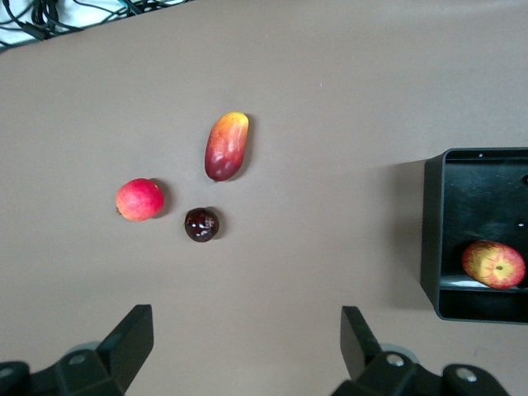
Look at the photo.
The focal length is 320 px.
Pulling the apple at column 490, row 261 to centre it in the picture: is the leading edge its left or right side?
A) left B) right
A
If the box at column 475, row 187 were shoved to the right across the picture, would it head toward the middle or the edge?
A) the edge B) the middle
A
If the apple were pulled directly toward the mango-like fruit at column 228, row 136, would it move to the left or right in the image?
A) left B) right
A
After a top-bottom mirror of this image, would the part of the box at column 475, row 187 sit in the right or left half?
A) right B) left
A
